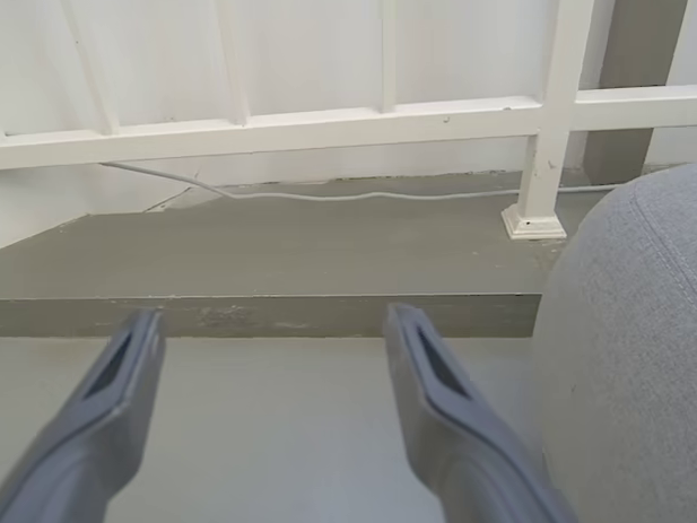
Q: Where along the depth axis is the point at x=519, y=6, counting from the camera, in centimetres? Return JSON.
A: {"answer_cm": 87.6}
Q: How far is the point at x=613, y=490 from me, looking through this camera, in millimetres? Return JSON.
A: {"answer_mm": 340}
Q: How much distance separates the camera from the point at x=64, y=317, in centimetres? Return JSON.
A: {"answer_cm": 75.4}
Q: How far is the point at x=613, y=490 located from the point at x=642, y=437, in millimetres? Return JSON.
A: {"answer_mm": 42}
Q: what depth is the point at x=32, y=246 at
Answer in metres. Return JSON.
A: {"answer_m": 0.858}
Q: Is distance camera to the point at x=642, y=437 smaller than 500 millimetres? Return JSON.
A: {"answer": true}
